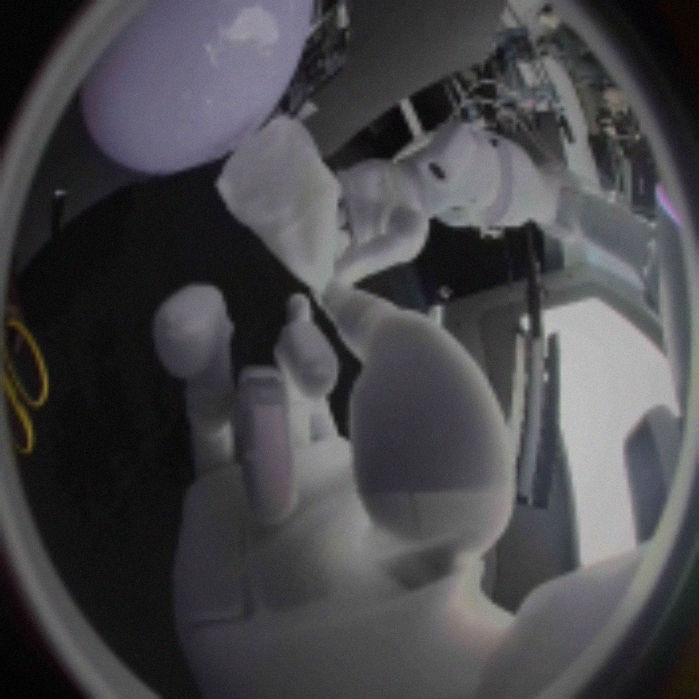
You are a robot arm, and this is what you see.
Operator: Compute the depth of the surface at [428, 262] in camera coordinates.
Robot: About 2.41m.
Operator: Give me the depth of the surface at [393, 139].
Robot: 2.11m, roughly.
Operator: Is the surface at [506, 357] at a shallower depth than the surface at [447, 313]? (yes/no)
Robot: Yes.
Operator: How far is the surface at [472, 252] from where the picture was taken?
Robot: 2.16m from the camera.
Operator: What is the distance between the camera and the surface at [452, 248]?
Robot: Approximately 2.23m.
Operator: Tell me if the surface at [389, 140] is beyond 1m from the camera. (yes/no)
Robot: Yes.
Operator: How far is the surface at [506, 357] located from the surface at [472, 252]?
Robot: 1.28m or so.
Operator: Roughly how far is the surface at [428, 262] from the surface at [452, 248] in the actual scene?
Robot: roughly 0.36m
